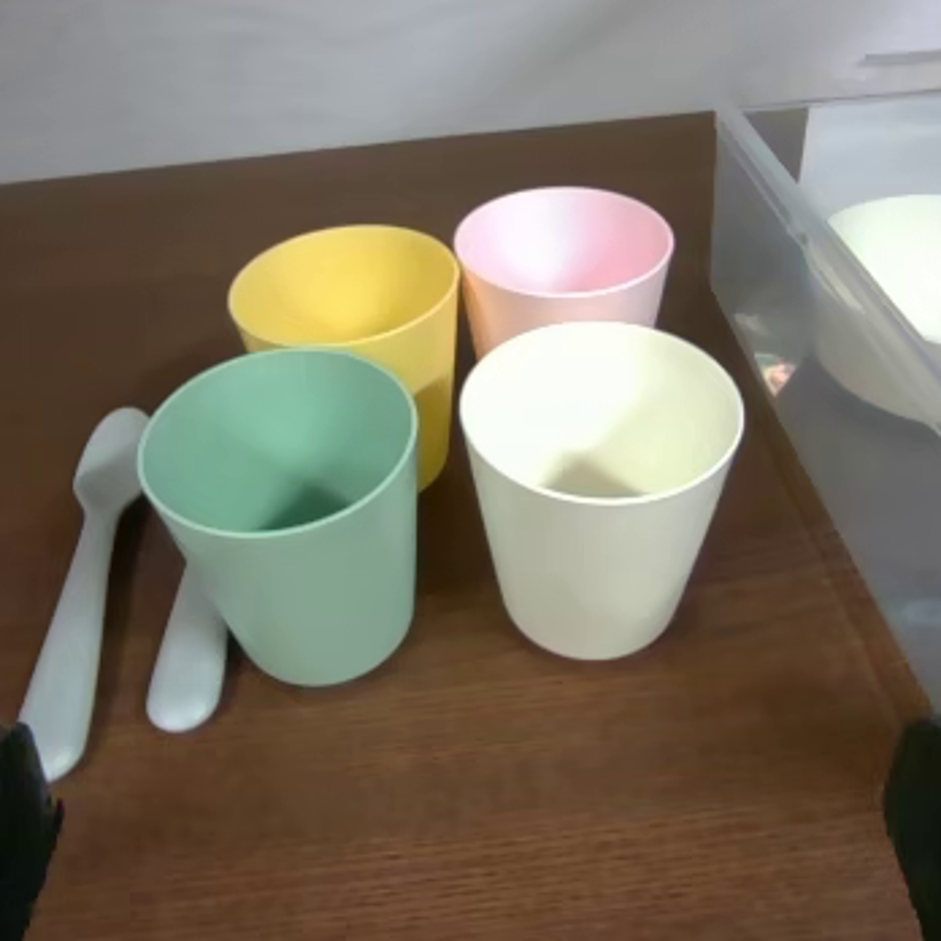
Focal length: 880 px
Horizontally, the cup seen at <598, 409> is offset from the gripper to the right.
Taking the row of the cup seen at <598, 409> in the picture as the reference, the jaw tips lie below it.
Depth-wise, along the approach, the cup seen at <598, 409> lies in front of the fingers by 18.5 centimeters.
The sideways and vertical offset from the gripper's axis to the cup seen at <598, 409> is 3.8 centimeters right and 3.7 centimeters down.
